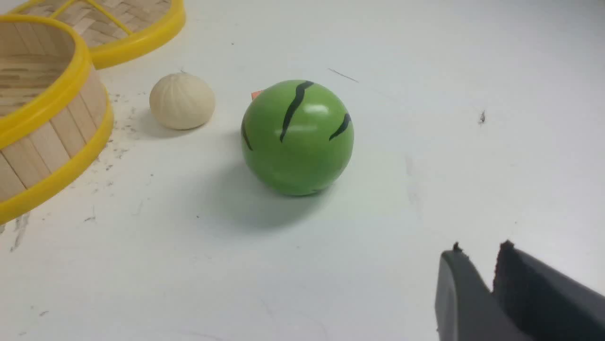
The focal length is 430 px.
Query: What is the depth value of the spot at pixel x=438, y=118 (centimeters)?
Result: Around 35.7 cm.
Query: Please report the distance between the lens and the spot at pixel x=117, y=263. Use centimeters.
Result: Maybe 26.5 cm.
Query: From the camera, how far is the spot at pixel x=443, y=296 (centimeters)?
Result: Looks like 9.5 cm.
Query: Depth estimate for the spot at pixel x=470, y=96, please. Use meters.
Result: Looks like 0.378 m.
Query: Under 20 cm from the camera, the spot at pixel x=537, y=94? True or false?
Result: False
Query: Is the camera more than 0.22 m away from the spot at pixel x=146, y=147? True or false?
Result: True
